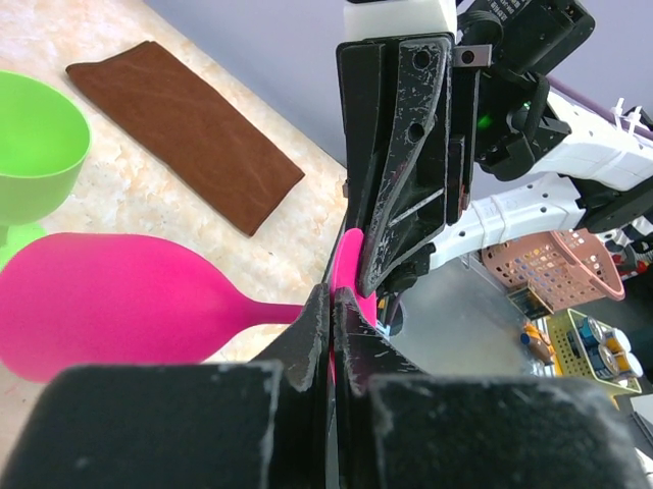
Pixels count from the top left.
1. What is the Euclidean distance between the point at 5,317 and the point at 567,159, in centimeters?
about 41.4 centimeters
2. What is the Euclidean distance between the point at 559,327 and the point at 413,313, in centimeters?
about 72.2 centimeters
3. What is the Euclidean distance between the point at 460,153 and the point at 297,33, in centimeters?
about 56.7 centimeters
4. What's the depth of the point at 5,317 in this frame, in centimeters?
about 17.0 centimeters
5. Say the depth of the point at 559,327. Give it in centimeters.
about 114.0 centimeters
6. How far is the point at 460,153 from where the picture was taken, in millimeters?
about 206 millimeters
